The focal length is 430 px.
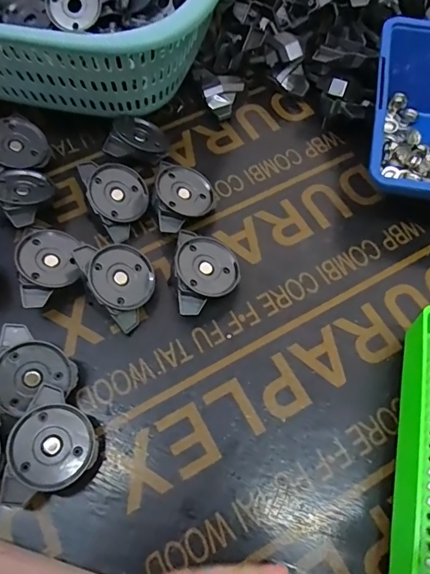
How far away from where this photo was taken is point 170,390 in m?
0.26

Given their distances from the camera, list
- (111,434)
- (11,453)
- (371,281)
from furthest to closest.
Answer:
1. (371,281)
2. (111,434)
3. (11,453)

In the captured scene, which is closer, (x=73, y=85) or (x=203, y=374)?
(x=203, y=374)

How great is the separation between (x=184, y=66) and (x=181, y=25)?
67 millimetres

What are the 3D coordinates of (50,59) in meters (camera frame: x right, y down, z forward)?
(-0.110, -0.152, 0.290)

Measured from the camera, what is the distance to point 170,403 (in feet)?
0.85

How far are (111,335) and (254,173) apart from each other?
16.5 centimetres

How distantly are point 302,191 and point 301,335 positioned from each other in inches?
4.58

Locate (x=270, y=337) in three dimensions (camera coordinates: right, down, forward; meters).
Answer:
(0.036, 0.032, 0.278)

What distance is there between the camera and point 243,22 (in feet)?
1.26

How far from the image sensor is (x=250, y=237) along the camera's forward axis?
0.31 m

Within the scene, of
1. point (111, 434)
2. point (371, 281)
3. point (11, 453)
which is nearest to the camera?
point (11, 453)

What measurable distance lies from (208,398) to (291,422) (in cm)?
5.1

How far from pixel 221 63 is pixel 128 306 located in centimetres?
24.2

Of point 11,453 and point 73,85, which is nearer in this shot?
point 11,453

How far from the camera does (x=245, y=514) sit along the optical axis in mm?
233

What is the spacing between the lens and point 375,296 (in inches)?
11.43

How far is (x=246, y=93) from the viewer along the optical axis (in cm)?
37.4

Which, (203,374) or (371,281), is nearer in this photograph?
(203,374)

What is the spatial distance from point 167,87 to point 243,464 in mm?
272

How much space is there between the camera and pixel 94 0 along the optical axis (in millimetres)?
339

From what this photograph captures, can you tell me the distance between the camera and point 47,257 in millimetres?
280

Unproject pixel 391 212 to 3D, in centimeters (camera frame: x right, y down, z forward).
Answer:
(13.2, -5.6, 32.3)
